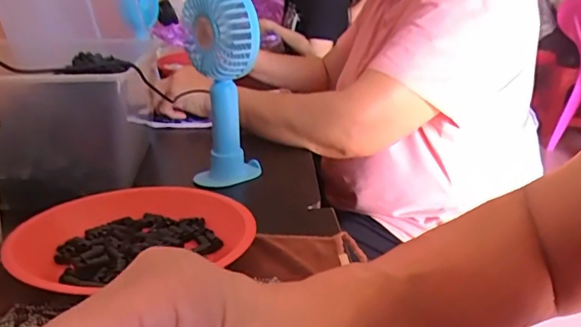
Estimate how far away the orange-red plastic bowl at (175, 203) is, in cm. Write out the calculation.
Edge pixels: (1, 263), (251, 212)
True size ≈ 22.2 cm
Size in pixels = √((251 − 1)² + (263 − 212)²) = 255 px
Focal length ≈ 510 px
Depth = focal length × true size ÷ size in pixels = 510 × 22.2 ÷ 255 = 44.4 cm
